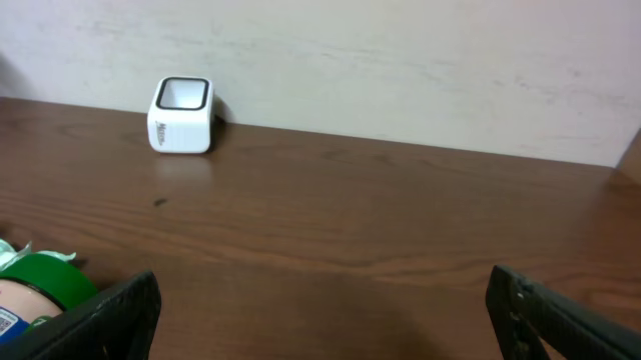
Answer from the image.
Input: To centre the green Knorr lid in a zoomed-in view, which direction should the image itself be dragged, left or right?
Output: right
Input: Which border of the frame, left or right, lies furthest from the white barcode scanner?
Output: right
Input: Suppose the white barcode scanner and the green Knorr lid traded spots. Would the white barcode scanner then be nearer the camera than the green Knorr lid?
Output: yes
